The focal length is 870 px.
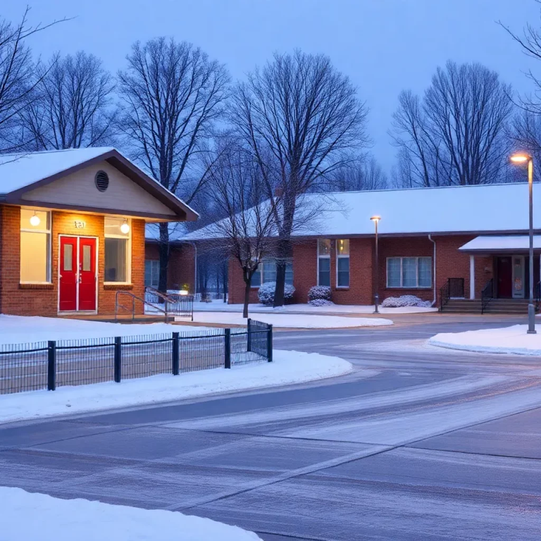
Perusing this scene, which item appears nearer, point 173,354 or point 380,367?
point 173,354

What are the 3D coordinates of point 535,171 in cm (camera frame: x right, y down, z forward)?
(2033, -755, 6681)

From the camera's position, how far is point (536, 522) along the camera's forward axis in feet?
21.9

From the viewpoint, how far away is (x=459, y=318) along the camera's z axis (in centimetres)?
3972

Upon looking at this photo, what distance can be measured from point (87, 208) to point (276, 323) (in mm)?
11159

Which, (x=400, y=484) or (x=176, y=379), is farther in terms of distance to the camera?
(x=176, y=379)

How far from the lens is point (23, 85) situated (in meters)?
34.2

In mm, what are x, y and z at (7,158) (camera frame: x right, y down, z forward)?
(-8364, -3556, 27766)

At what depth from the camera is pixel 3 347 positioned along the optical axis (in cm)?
1714

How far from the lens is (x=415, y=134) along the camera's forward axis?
7806cm

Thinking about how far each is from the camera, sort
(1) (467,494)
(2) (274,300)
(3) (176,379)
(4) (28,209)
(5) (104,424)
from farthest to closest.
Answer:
(2) (274,300) → (4) (28,209) → (3) (176,379) → (5) (104,424) → (1) (467,494)

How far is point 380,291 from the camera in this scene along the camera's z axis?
5031 centimetres

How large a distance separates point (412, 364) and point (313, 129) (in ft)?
120

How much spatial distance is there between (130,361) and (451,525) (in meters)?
9.71

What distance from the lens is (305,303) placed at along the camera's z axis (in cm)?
5188

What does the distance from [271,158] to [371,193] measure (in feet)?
30.3

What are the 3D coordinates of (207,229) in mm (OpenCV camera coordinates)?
(-3043, -2016, 42406)

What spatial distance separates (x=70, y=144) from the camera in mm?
60312

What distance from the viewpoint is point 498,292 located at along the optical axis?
48.1 m

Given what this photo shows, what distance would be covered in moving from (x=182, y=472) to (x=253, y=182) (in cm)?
3580

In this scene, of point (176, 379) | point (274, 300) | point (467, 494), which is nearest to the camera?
point (467, 494)

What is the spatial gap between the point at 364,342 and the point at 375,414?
14083mm

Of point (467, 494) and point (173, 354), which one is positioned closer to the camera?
point (467, 494)
